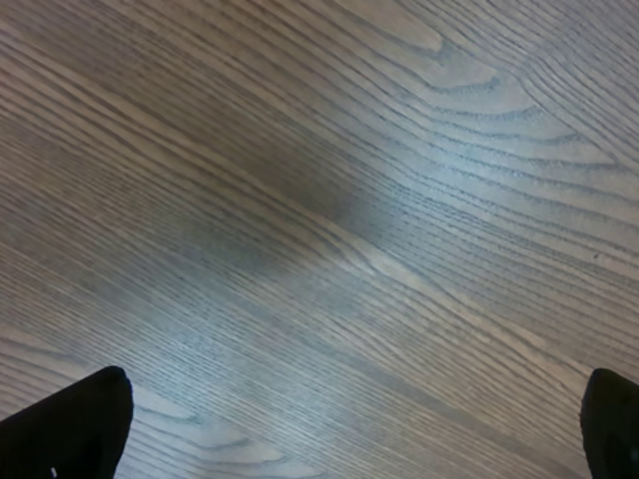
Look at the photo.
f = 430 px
How far is the spot at pixel (358, 238) from me, looking through this camera?
A: 0.492 m
B: 0.266 m
Answer: B
How far is the spot at pixel (313, 47) from me, looking through this camera?
A: 0.240 m
B: 0.445 m
C: 0.069 m
D: 0.129 m
Answer: A
How far is the spot at pixel (278, 405) from me, looking through this camera?
A: 0.187 m
B: 0.295 m
Answer: B
How far is the spot at pixel (412, 186) from me, looking through this camera?
A: 0.379 m
B: 0.175 m
C: 0.119 m
D: 0.258 m
Answer: D
How far is the spot at pixel (326, 288) from me, looking through this camera?
A: 0.274 m
B: 0.166 m
Answer: A
